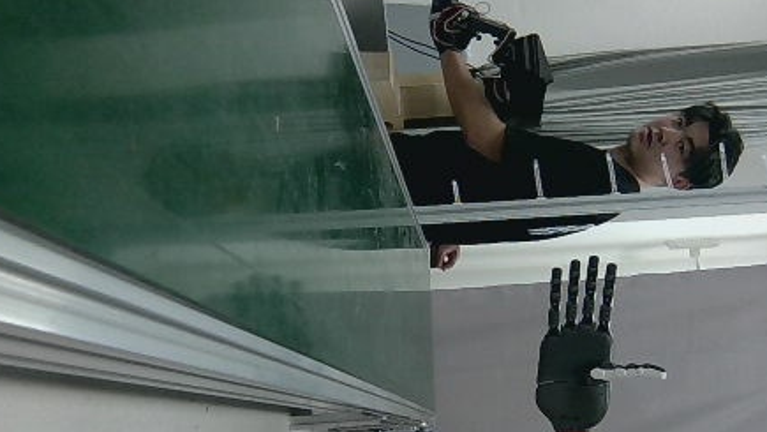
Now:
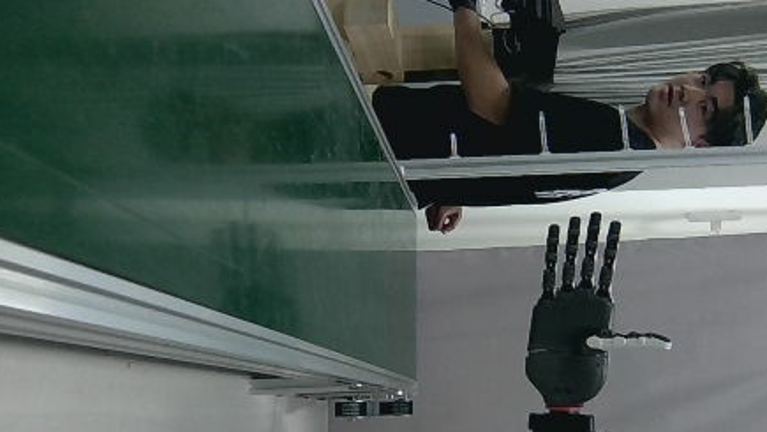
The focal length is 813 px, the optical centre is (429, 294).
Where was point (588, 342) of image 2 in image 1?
[591, 374]
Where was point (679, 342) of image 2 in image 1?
[672, 371]
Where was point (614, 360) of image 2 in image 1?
[615, 389]
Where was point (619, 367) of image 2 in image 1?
[619, 395]
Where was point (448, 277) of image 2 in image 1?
[455, 315]
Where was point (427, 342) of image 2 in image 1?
[438, 376]
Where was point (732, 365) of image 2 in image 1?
[720, 389]
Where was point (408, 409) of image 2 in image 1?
out of view
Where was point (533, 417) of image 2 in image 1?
out of view
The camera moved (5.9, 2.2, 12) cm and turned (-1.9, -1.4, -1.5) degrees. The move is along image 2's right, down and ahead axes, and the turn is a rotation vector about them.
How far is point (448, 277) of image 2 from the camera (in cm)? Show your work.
In image 1: (455, 315)
Lens distortion: small
Without the rotation = (455, 315) rotated by (1.9, 1.4, 1.5) degrees = (475, 289)
Disparity in x = 475 - 448 = 27 px
Pixels from centre = 475 - 429 = 46 px
Depth = (focal length · move right - pixels from centre · move ahead) / disparity = (813 · 5.9 - 46 · 12) / 27 = (4796.7 - 552) / 27 = 4244.7 / 27 = 157.2 cm
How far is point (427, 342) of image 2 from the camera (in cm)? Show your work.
In image 1: (438, 376)
Lens distortion: small
Without the rotation = (438, 376) rotated by (1.9, 1.4, 1.5) degrees = (456, 349)
Disparity in x = 456 - 427 = 29 px
Pixels from centre = 456 - 429 = 27 px
Depth = (focal length · move right - pixels from centre · move ahead) / disparity = (813 · 5.9 - 27 · 12) / 29 = (4796.7 - 324) / 29 = 4472.7 / 29 = 154.2 cm
